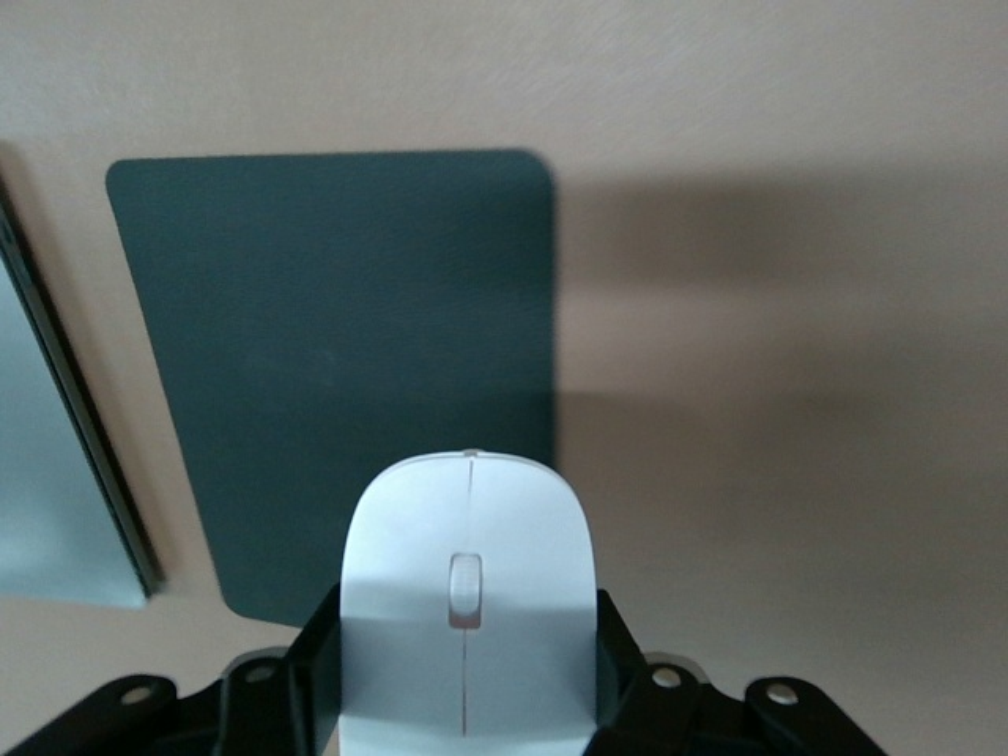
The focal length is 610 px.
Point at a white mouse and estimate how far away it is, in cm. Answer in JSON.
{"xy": [466, 594], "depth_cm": 13.4}
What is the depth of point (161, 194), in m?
0.213
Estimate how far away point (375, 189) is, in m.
0.194
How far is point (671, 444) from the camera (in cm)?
20.4
